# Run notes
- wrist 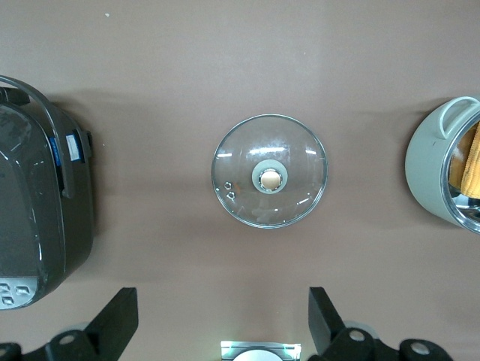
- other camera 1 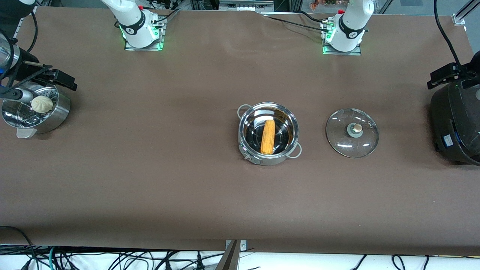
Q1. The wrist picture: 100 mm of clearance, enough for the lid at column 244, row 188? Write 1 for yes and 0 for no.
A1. 0

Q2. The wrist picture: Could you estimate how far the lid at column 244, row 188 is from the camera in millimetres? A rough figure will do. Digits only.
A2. 607

